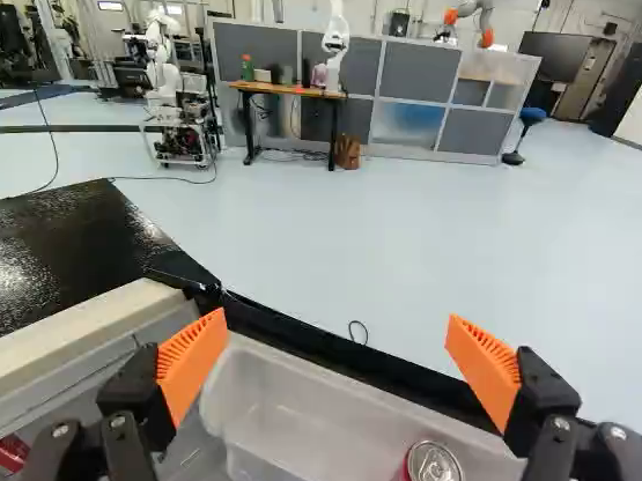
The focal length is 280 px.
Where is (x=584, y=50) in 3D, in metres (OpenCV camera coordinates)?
(5.924, -4.292, 5.926)

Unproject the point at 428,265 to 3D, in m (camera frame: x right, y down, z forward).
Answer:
(0.684, 0.159, 1.719)

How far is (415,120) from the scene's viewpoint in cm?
326.9

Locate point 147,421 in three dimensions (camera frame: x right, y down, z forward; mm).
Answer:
(-68, 72, 109)

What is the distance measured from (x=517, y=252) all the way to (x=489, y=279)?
473 mm

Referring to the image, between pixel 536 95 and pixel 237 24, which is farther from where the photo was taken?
pixel 536 95

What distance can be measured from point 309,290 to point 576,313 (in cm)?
148.9

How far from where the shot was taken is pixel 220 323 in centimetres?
17.0

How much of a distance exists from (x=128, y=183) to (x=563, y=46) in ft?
30.238

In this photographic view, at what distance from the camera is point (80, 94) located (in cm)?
543.5

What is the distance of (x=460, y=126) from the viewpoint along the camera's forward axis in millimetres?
3298

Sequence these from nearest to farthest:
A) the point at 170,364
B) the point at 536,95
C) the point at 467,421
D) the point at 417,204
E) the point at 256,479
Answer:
the point at 170,364
the point at 467,421
the point at 256,479
the point at 417,204
the point at 536,95

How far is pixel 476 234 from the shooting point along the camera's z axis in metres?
2.077

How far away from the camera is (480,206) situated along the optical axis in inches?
99.42

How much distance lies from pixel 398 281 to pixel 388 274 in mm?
78

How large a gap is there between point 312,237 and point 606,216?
291.5 cm

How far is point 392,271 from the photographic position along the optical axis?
165.1cm

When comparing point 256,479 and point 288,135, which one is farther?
point 288,135

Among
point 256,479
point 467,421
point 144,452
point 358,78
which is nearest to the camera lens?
point 144,452

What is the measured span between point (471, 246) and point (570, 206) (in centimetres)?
170.5

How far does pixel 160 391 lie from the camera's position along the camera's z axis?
0.115 m

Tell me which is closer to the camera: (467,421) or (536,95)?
(467,421)

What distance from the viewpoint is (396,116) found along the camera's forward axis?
3.243 meters
